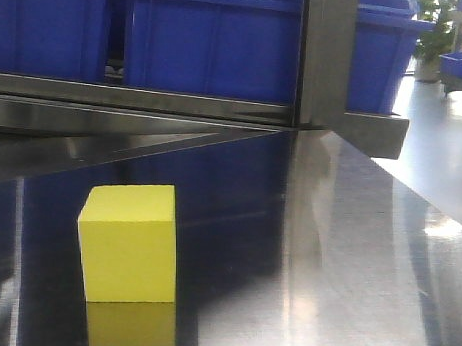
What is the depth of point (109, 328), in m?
0.34
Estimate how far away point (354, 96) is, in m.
0.81
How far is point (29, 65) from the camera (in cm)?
77.9
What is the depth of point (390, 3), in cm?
83.3
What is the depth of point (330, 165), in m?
0.75
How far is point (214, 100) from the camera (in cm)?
77.4
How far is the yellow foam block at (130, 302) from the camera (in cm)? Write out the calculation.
Edge pixels: (86, 302), (175, 302)
Actual span ≈ 5.9 cm
Span in pixels = 175 - 86 = 89 px
Focal length ≈ 490 px
Depth = focal length · actual span / span in pixels = 490 · 5.9 / 89 = 32.5 cm
